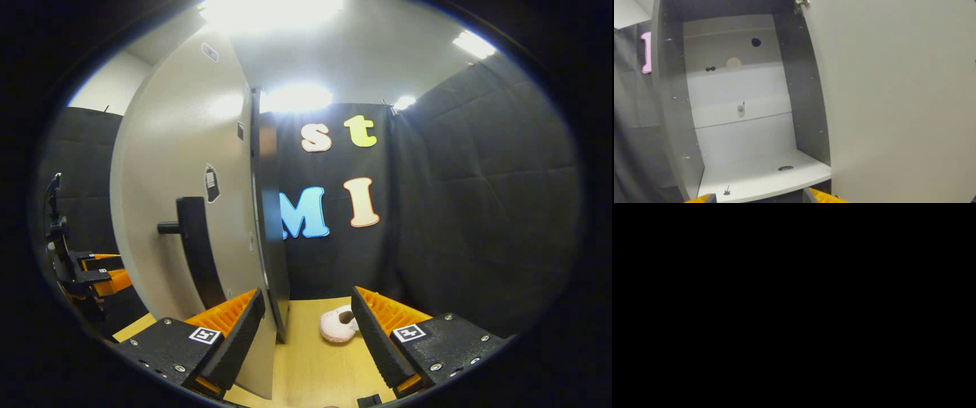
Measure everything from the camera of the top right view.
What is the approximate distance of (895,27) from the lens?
0.237 meters

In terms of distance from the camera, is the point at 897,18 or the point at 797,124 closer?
the point at 897,18

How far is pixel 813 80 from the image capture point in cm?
52.6

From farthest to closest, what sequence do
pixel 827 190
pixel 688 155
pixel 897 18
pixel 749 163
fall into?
pixel 749 163, pixel 827 190, pixel 688 155, pixel 897 18

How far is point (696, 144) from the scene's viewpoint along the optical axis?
0.558 meters

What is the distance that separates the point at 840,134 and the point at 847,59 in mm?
200

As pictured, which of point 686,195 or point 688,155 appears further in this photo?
point 688,155

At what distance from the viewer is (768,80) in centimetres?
70.3

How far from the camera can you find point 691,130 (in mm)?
505

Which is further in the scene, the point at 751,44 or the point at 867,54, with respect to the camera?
the point at 751,44

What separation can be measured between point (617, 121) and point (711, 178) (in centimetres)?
75.1

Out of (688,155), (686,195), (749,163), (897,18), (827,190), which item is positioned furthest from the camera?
(749,163)

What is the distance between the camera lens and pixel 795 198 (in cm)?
65.8

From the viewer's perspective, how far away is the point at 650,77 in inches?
32.08

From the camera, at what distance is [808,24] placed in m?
0.453

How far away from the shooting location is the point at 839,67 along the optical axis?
15.44 inches

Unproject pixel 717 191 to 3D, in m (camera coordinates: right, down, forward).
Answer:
(-0.192, 0.278, 0.400)

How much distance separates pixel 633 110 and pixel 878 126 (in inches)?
44.31

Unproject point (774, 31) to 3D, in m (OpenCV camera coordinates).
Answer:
(-0.077, -0.342, 0.727)

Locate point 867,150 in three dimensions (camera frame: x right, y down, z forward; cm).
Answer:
(15.5, 11.2, 34.8)

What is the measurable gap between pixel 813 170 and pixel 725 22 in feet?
2.294

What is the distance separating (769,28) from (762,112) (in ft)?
1.328

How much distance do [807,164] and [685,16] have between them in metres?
0.732
